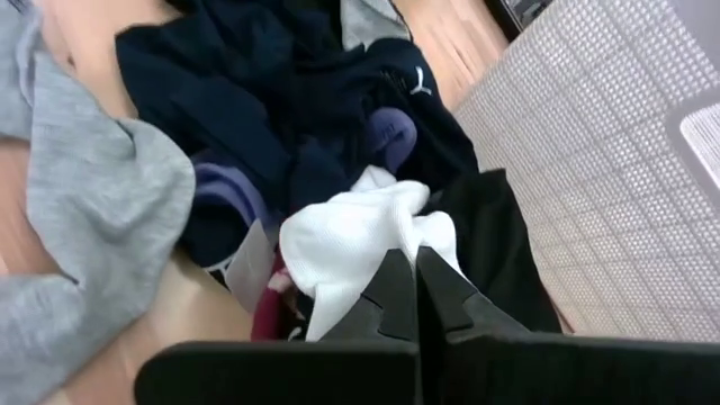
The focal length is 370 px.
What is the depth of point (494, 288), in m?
0.19
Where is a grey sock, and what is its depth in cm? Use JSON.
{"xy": [110, 180], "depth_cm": 16.7}
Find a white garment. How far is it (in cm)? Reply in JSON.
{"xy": [341, 232], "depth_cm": 12.5}
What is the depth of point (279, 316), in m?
0.17
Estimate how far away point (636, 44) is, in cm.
20.2
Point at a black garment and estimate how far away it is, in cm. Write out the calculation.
Pixel: (241, 79)
Opposite edges: (137, 107), (443, 107)
Apparent size = 443 − 137 = 306 px
True size ≈ 17.6 cm
Depth = focal length × true size / apparent size = 370 × 17.6 / 306 = 21.3 cm
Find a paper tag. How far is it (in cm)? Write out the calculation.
Pixel: (249, 275)
Opposite edges: (236, 298), (267, 237)
Apparent size = √((267 − 236)² + (298 − 237)²) = 68 px
True size ≈ 3.4 cm
Depth = focal length × true size / apparent size = 370 × 3.4 / 68 = 18.5 cm
